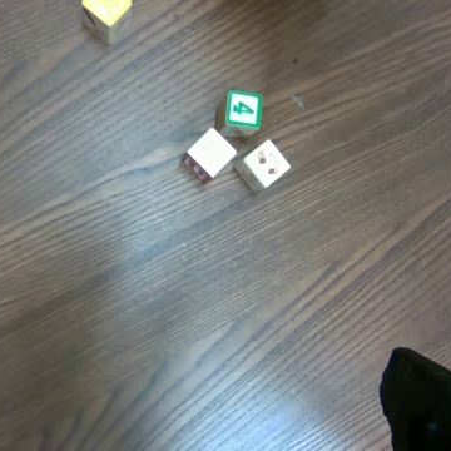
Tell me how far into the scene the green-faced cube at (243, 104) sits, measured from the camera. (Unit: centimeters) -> 33.6 cm
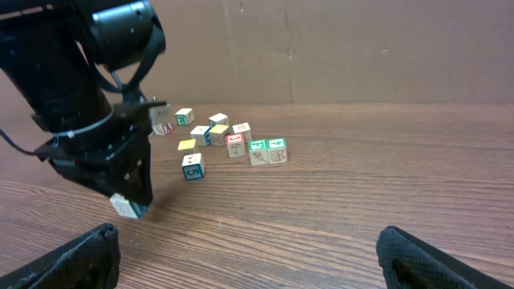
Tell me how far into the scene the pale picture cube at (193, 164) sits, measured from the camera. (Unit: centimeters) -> 41.5 cm
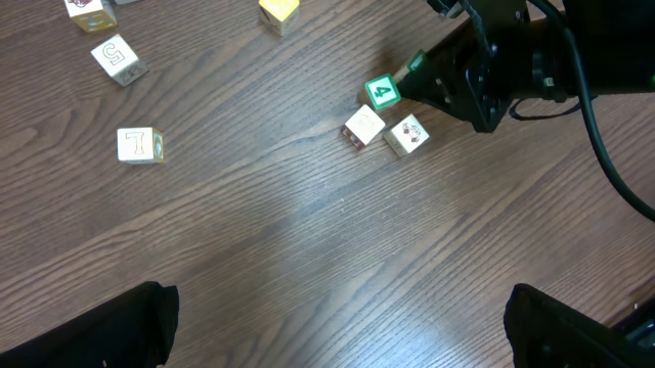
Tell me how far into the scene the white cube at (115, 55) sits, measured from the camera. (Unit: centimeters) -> 30.1 cm
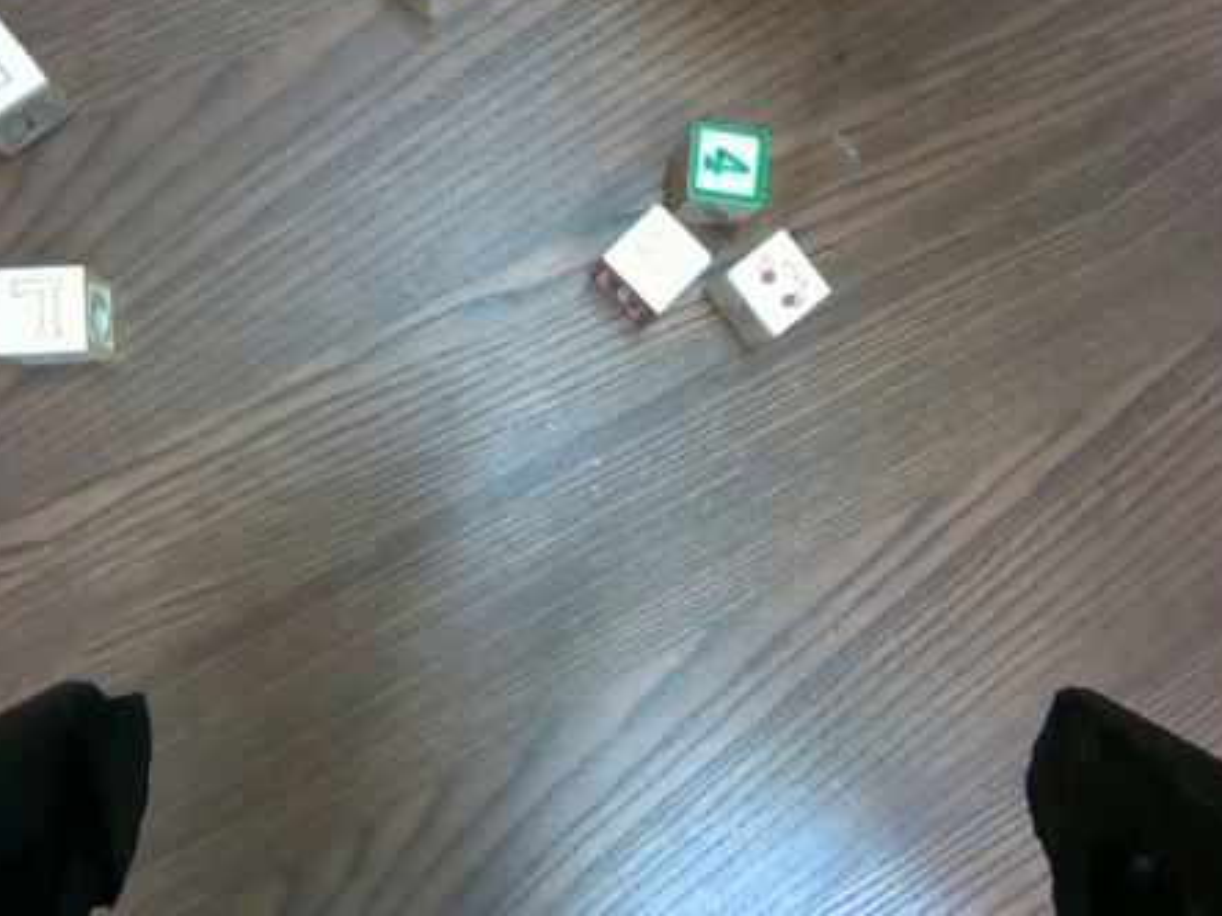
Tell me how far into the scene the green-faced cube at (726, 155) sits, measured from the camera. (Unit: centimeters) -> 33.6 cm
